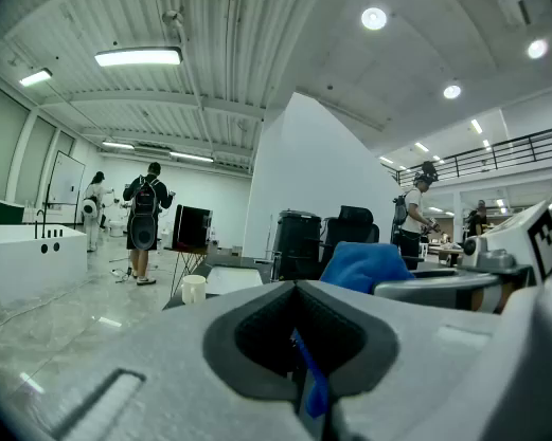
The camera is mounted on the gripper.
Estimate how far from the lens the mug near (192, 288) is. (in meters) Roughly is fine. 0.5
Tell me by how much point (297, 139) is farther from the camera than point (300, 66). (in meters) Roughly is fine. 1.5
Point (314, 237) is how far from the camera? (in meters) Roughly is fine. 2.0
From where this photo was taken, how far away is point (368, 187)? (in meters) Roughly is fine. 3.1
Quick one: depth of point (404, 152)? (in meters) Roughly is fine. 6.5
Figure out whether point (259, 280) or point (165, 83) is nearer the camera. point (259, 280)
